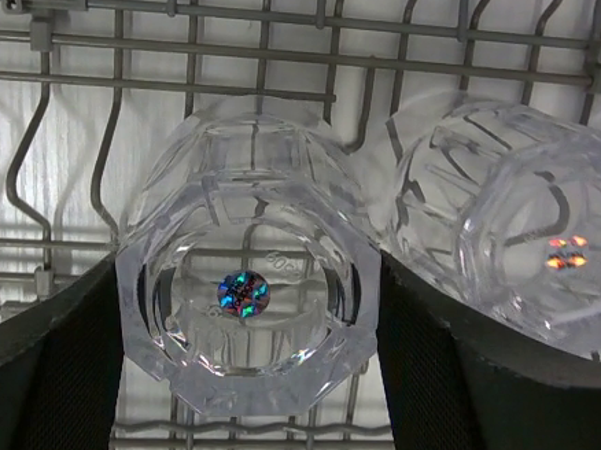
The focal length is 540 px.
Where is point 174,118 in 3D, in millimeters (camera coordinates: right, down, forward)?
(-52, -44, 218)

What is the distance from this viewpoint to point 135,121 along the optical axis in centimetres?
21.6

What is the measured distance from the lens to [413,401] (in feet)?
0.351

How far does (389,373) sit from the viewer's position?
0.126m

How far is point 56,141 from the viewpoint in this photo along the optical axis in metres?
0.214

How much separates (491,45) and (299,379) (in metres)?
0.168

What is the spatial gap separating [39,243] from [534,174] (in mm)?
192

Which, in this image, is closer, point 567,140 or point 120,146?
point 567,140

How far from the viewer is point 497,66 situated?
231mm

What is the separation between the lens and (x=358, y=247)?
12.9 cm

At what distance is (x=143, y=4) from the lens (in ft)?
0.650

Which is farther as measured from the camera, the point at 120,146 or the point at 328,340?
the point at 120,146

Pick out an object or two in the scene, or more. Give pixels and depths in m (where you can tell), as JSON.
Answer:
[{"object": "dish rack", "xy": [163, 21], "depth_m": 0.205}, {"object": "upside-down clear glass", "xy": [247, 295]}]

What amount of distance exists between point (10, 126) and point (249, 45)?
104mm

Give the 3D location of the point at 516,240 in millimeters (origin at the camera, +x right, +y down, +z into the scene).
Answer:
(60, 4, 156)

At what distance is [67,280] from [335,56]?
0.149 meters

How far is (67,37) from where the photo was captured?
0.199 metres
